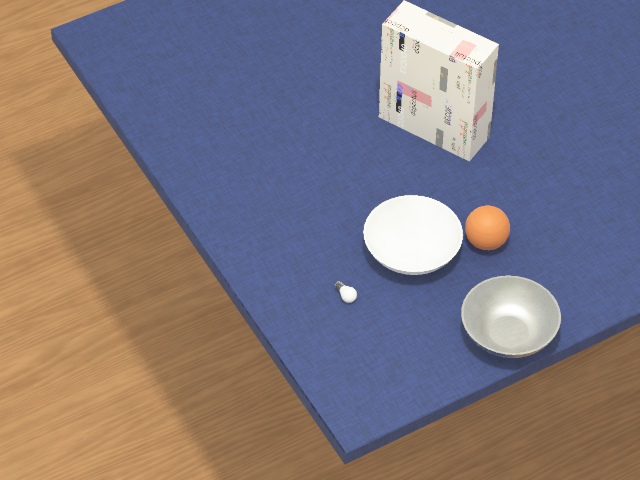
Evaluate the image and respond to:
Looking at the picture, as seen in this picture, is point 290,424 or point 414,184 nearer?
point 414,184

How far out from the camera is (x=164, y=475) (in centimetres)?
371.2

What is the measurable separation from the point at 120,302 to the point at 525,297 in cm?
103.9

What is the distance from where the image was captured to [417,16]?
10.671 ft

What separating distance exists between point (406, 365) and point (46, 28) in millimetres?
1586

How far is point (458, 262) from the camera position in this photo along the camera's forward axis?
3.218m

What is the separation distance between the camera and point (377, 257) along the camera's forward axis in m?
3.168

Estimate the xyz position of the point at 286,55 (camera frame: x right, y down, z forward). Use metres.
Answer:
(-0.054, -0.298, 3.488)

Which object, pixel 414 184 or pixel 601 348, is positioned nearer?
pixel 414 184

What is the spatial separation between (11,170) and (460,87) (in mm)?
1220

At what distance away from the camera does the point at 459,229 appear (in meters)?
3.206

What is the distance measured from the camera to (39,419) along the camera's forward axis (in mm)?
3784

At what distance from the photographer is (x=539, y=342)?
310.9 centimetres

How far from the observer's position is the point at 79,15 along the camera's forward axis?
14.494 ft

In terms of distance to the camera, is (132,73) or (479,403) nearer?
(132,73)

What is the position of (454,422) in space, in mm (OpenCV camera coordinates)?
(236, 320, 3784)

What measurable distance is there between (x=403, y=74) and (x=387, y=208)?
0.214 m
